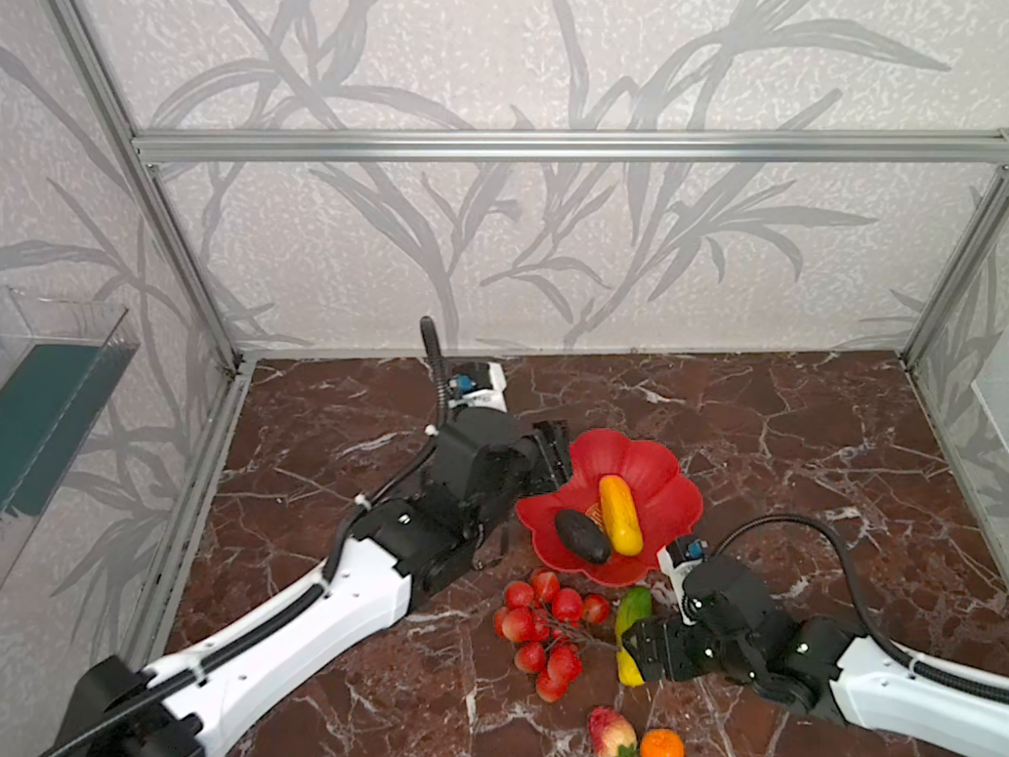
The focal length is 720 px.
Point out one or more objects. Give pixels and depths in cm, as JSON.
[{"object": "red fake cherry tomato bunch", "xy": [539, 617], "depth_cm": 87.7}, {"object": "small fake orange", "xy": [662, 750], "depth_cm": 79.2}]
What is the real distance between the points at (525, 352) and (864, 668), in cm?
80.8
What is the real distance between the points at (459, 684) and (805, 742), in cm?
41.7
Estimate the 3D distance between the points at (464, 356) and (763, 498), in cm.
55.2
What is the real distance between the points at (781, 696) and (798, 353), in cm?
76.1
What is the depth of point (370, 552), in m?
0.553
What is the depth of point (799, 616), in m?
0.679
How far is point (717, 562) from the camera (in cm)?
69.4
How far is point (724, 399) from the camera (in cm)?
118.7
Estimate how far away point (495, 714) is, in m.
0.858
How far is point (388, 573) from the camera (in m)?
0.540
